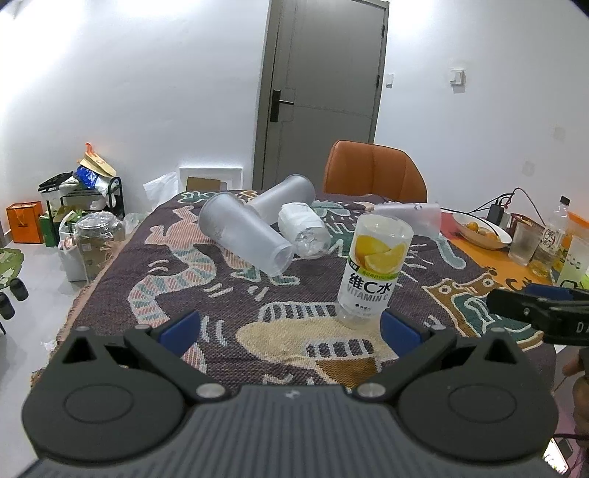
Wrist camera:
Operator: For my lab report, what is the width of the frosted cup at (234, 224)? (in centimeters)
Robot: 6.8 centimeters.
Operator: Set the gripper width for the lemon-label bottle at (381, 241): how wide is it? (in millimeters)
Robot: 58 millimeters.
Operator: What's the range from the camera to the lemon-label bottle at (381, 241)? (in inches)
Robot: 10.0 inches.
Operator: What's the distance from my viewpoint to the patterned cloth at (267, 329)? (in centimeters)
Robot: 29.4 centimeters.
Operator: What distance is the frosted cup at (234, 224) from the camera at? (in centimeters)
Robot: 40.1 centimeters.
